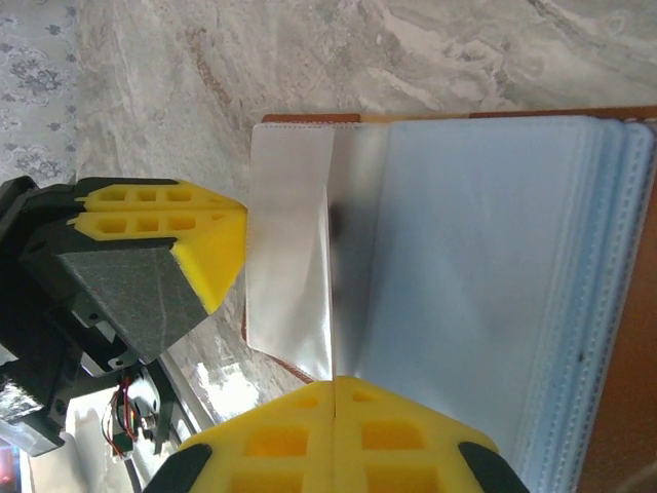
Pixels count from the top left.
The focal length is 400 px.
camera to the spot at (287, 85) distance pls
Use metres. In this image, the depth of the spot at (287, 85) is roughly 0.168 m.
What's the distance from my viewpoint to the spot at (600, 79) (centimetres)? Relative to the camera, the spot at (600, 79) sits at a depth of 8.6 cm.
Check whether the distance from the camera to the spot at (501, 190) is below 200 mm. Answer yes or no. Yes
